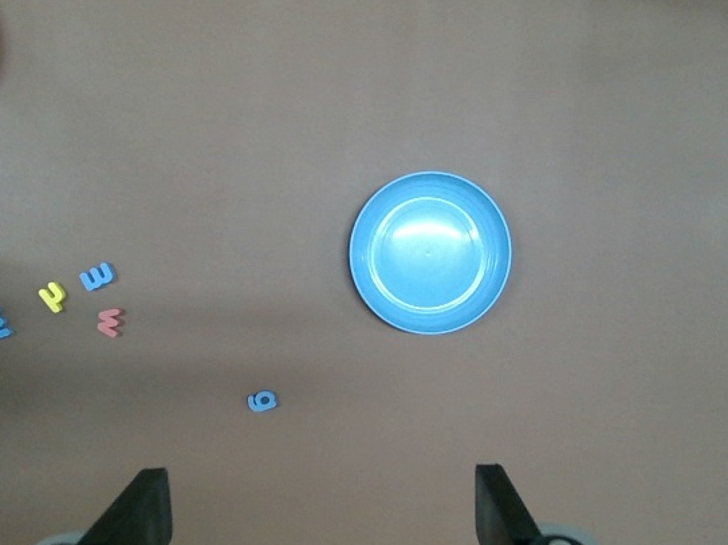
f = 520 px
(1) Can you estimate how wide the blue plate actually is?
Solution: 196 mm.
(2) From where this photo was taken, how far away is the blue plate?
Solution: 641 mm.
